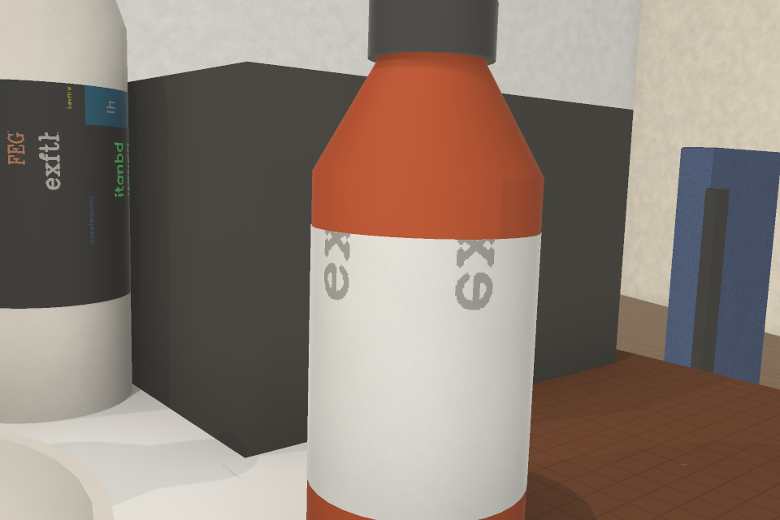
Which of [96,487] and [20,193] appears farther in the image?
[20,193]

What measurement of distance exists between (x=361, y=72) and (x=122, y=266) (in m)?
3.768

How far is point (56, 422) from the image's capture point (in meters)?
0.254

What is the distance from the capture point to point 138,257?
0.287m

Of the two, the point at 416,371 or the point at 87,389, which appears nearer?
the point at 416,371

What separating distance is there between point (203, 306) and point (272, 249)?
0.122 ft

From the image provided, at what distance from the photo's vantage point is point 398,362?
155 mm

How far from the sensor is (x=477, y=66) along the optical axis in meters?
0.164

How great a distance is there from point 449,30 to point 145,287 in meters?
0.175

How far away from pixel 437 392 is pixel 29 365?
0.535ft

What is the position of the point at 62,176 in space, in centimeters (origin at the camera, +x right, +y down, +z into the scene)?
(-11.0, -2.8, 24.7)

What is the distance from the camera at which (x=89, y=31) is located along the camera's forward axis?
248mm

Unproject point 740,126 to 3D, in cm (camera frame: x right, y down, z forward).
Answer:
(183.1, -69.8, 385.9)

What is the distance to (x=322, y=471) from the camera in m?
0.170

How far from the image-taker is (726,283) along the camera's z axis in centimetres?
220.7

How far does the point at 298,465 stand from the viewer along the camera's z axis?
0.225 meters

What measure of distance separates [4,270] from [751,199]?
92.43 inches

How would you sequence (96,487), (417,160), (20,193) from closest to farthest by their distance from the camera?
(96,487)
(417,160)
(20,193)

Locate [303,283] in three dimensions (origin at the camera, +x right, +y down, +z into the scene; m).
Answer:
(-0.028, 0.008, 0.236)

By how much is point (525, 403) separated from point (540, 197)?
0.155ft

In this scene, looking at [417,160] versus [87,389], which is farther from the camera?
[87,389]

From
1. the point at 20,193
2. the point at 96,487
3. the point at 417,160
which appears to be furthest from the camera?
the point at 20,193

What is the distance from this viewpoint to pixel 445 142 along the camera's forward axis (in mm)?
153
